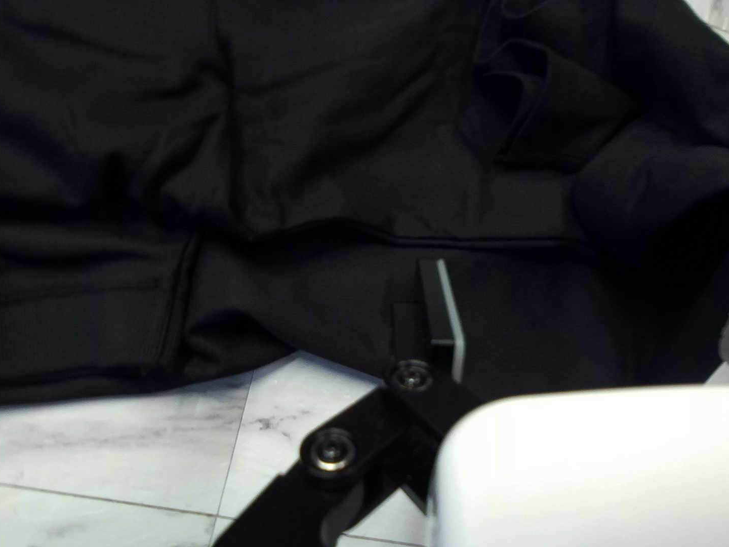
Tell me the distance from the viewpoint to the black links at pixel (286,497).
8.9 centimetres
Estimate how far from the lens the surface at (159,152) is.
19.3 centimetres
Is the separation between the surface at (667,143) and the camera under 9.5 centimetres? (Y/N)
N
